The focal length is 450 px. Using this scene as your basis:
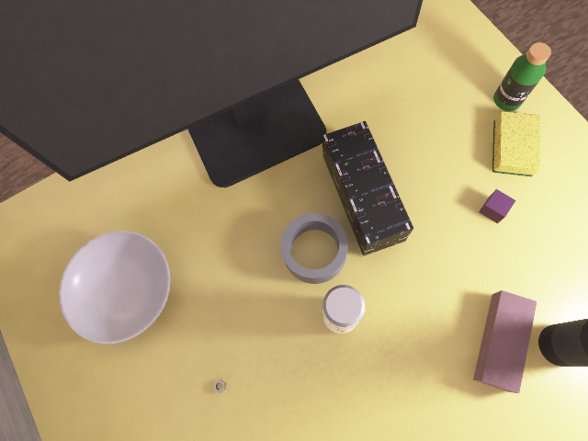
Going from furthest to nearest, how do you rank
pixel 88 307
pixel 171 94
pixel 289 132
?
pixel 289 132
pixel 88 307
pixel 171 94

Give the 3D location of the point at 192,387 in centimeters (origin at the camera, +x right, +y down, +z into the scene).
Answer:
(-15.2, 25.0, 67.4)

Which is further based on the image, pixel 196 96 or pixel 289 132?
pixel 289 132

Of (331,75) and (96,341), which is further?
(331,75)

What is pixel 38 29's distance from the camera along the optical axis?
0.45m

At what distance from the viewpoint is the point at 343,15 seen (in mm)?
634

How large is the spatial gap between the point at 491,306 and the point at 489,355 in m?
0.08

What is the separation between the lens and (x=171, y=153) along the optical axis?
0.80m

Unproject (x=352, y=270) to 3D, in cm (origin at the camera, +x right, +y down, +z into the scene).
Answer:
(9.2, 7.9, 71.1)

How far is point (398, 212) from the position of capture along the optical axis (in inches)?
25.90

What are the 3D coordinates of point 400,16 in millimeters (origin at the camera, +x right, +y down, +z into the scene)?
(165, -316, 697)

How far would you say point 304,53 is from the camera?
0.67 m

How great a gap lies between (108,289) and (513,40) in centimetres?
182.2

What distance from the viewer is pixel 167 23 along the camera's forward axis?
514 millimetres

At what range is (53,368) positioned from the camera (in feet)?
2.28

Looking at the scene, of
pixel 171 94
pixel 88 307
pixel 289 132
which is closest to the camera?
pixel 171 94

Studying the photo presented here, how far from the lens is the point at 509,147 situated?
72.3 cm

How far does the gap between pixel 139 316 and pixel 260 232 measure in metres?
0.23

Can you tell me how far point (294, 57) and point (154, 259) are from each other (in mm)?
383

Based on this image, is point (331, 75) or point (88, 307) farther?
point (331, 75)

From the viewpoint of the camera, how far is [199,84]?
0.63 meters

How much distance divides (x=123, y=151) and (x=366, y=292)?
1.419 ft

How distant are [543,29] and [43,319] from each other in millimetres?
2027
